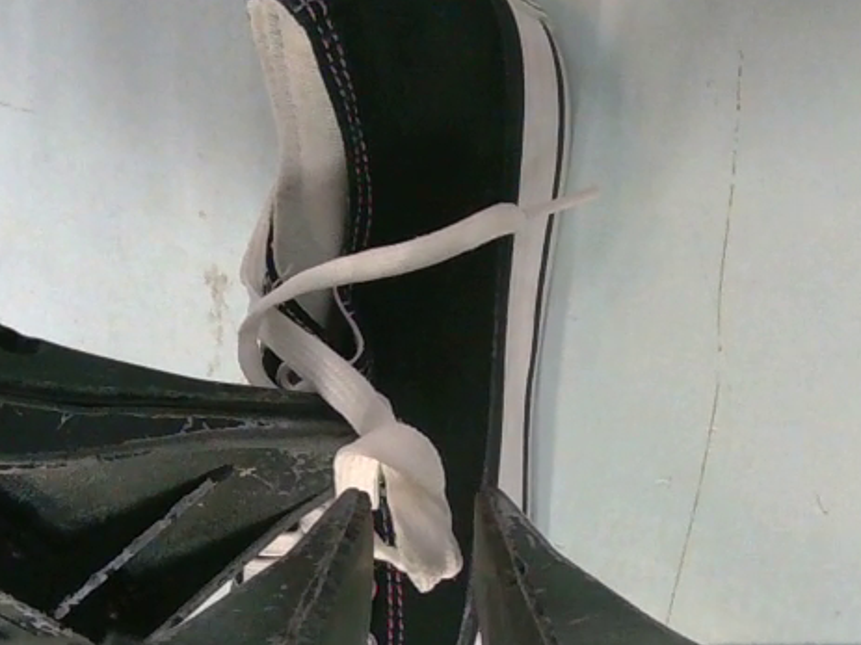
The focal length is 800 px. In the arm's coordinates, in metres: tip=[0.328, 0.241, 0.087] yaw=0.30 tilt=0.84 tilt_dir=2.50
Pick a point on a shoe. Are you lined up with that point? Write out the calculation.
Shoe: at (402, 240)
Going straight down, the gripper lands at: (585, 415)
Offset right in the image ~ -0.029 m
Offset up in the image ~ 0.047 m
Image right, in the arm's axes = (cos(yaw), sin(yaw)) = (cos(0.30), sin(0.30)) = (0.955, 0.296)
Image up, in the arm's axes = (-sin(yaw), cos(yaw)) = (-0.296, 0.955)
Move = offset right * image right + offset up * image up = -0.029 * (0.955, 0.296) + 0.047 * (-0.296, 0.955) = (-0.042, 0.036) m
Goal = tip + move = (0.328, 0.241) + (-0.042, 0.036) = (0.286, 0.277) m
Distance to move = sqrt((-0.042)**2 + 0.036**2) = 0.055 m
Lined up (within 0.02 m)? 0.055 >= 0.02, so no
